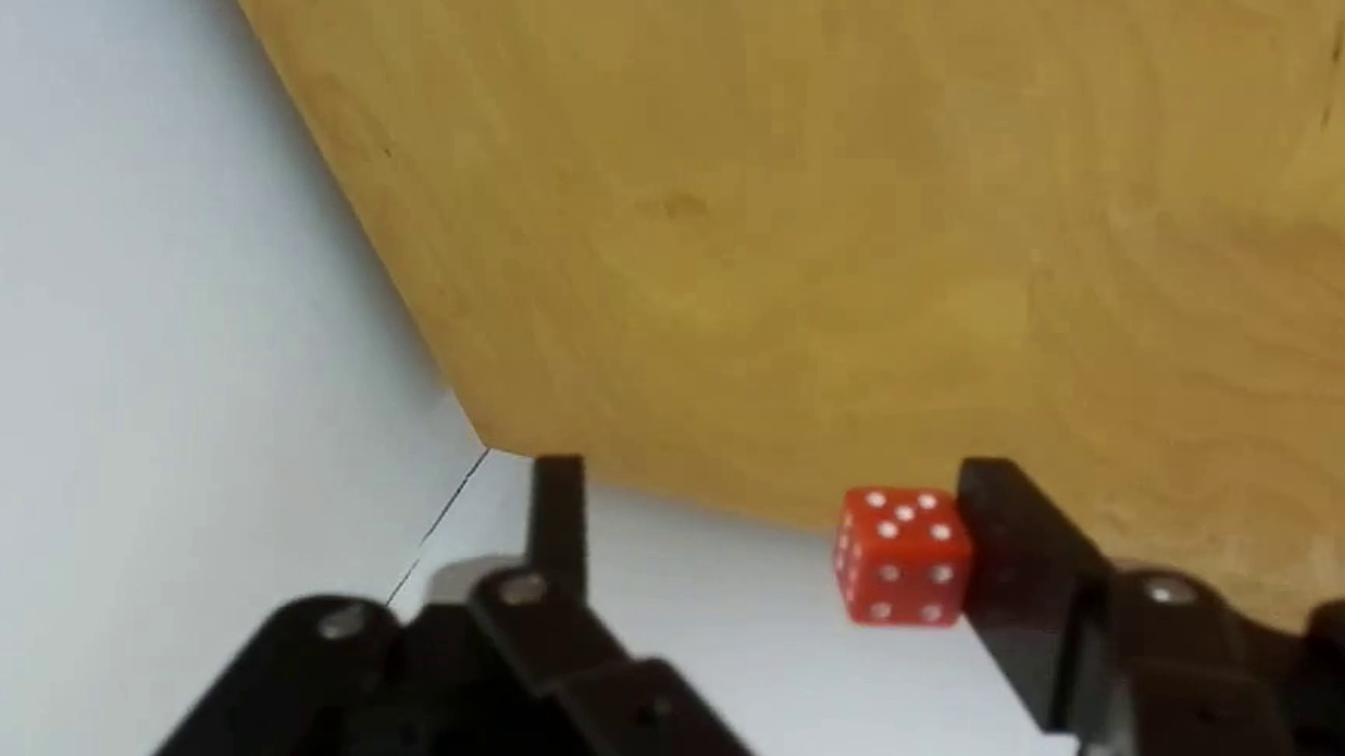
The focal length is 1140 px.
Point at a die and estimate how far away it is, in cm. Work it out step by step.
Location: (904, 557)
Opposite edges: (901, 625), (906, 489)
Size in pixels = √((906 − 901)² + (625 − 489)²) = 136 px
Actual size ≈ 1.9 cm
Distance = focal length × actual size ÷ size in pixels = 1140 × 1.9 ÷ 136 = 15.9 cm
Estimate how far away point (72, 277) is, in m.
0.463
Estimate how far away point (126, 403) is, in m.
0.495
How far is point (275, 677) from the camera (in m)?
0.107
